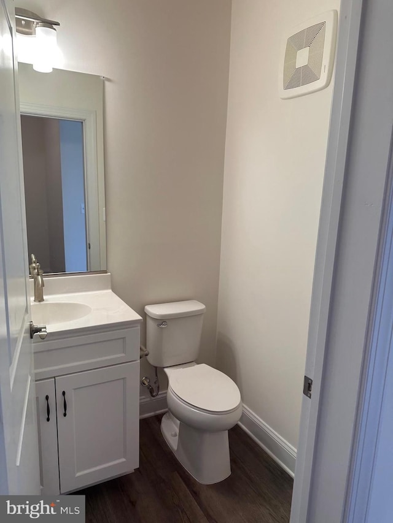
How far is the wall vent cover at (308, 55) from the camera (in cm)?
160.0
